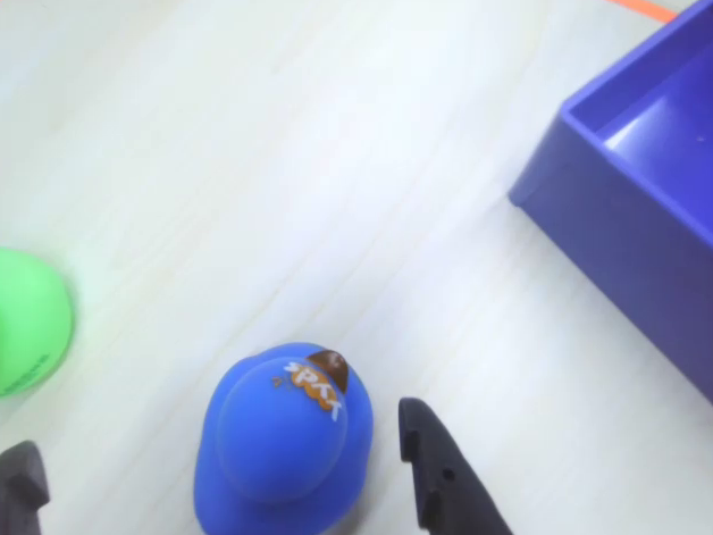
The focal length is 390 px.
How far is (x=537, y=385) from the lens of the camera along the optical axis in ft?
0.470

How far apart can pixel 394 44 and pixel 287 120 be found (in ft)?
0.197

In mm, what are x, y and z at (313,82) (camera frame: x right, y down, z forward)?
(-20, -85, 187)

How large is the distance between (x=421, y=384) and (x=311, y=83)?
0.466 ft

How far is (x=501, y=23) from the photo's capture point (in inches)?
7.64

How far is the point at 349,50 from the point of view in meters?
0.189

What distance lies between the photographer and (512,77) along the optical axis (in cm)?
18.9

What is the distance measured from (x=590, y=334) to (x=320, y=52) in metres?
0.165

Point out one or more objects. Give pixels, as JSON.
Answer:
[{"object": "green duck", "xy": [22, 324]}, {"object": "box", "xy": [664, 211]}, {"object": "blue duck", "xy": [284, 443]}]

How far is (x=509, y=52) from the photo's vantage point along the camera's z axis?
19.2 cm

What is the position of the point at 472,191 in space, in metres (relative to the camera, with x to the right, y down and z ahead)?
(0.049, -0.032, 0.176)

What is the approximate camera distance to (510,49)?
0.192 m

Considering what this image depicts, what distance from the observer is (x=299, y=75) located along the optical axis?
0.188 metres

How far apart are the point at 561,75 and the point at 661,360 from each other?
0.418ft

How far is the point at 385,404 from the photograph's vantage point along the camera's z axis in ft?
0.468
